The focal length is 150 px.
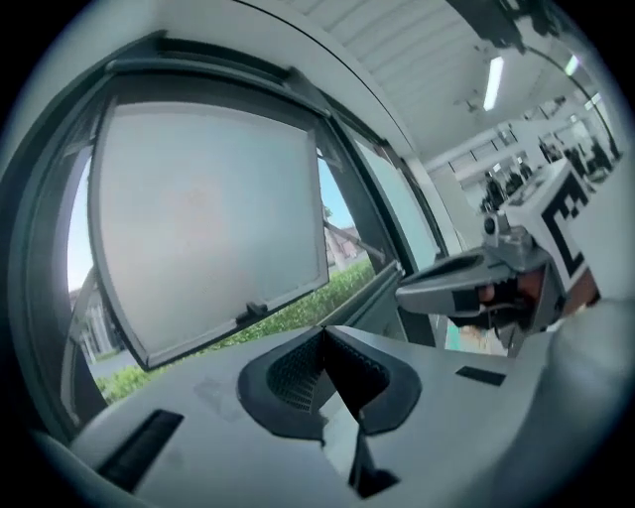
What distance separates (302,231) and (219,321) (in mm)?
467

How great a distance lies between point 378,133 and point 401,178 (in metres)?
0.752

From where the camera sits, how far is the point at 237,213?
44.3 cm

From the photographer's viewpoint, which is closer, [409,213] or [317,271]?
[317,271]

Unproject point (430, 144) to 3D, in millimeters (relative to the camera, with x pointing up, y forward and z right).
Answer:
(2353, 2378, 2363)

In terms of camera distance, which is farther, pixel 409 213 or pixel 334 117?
pixel 409 213

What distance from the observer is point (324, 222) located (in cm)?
68.2

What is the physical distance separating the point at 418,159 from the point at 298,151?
119.17 inches

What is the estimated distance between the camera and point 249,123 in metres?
0.418

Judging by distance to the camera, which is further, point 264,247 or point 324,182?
point 324,182

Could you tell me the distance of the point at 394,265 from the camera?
0.464m

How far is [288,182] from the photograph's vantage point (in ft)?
1.880

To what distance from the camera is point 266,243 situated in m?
0.527

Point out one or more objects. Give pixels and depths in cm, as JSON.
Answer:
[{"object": "screen", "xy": [209, 219], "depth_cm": 38.1}]

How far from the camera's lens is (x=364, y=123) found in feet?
4.837

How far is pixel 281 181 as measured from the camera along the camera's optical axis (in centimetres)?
55.0

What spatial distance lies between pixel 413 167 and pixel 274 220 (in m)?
3.160

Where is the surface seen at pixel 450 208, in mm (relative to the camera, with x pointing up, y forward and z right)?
(995, 2676, 2933)
